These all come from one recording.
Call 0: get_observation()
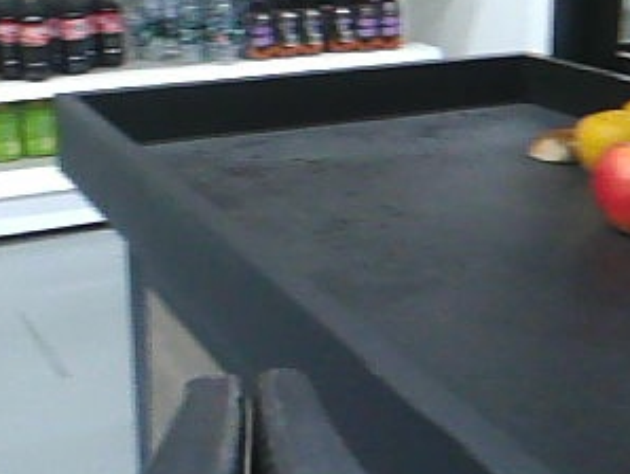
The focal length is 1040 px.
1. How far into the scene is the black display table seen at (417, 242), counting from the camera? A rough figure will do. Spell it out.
Three feet
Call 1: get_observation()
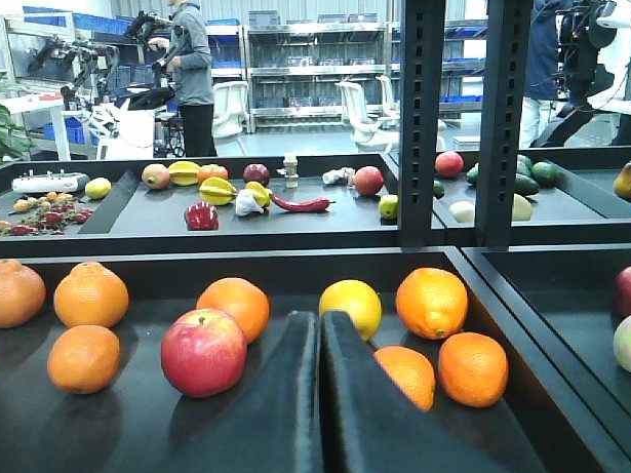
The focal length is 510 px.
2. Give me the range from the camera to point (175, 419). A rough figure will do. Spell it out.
Two feet
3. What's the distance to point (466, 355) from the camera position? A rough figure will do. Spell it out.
Two feet
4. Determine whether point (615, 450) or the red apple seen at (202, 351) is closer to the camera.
Point (615, 450)
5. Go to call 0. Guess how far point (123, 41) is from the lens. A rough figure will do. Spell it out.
Ten feet
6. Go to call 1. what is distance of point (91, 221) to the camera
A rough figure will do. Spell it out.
Four feet
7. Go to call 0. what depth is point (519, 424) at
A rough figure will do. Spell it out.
Two feet
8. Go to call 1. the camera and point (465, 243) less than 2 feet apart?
No
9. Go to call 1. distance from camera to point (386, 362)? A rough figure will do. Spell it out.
Two feet
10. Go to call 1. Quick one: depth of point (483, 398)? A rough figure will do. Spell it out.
Two feet
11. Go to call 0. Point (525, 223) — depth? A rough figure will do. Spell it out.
Four feet
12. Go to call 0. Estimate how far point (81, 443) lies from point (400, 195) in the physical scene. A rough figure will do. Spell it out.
Three feet
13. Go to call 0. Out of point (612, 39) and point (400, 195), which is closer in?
Point (400, 195)
